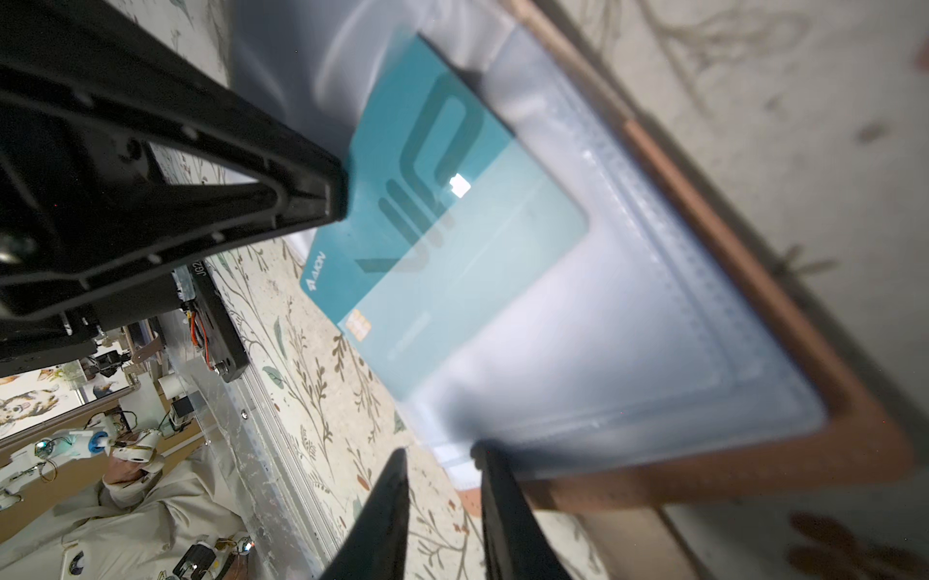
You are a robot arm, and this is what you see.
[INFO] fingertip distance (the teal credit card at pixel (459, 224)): 67 millimetres
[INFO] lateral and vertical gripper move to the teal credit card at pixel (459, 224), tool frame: 1 millimetre right, then 67 millimetres up
